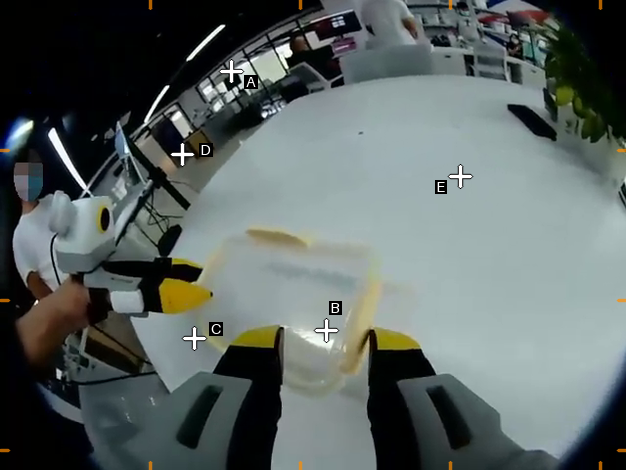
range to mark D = 444 centimetres
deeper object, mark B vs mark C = mark C
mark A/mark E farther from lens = mark A
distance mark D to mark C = 609 centimetres
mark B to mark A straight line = 638 centimetres
